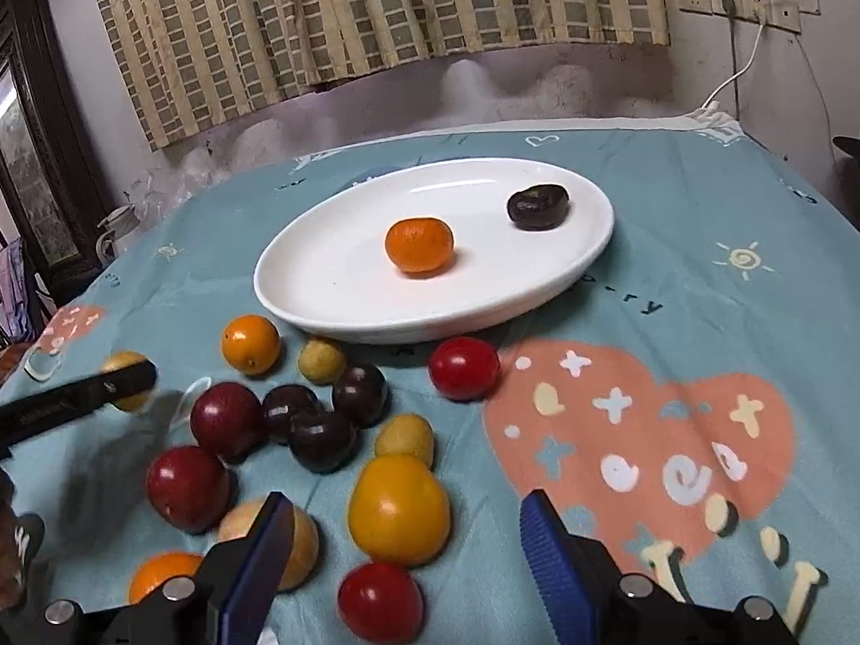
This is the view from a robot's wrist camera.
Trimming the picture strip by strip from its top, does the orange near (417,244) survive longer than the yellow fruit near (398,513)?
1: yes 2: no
2
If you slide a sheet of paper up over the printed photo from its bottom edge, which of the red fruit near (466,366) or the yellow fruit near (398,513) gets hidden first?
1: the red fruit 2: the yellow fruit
2
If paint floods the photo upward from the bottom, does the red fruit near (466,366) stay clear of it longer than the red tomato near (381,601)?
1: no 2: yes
2
